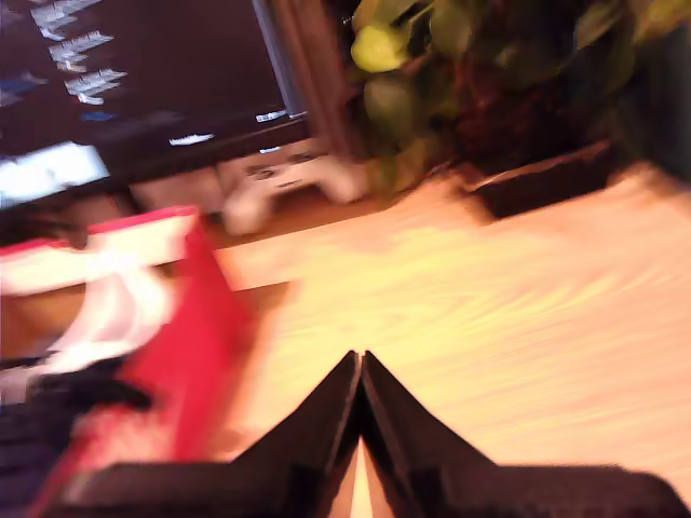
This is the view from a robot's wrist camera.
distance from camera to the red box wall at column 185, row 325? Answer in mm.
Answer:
Approximately 328 millimetres.
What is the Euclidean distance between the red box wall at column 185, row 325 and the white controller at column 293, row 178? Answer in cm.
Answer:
Best guess: 28.5 centimetres.
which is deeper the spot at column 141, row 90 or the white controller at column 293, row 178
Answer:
The white controller at column 293, row 178 is the farther one.
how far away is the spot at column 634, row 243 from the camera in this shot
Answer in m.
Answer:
Maybe 0.360 metres.
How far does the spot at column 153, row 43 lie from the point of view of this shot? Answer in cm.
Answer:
Looks like 41.3 centimetres.
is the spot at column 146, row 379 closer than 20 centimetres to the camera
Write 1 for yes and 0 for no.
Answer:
0
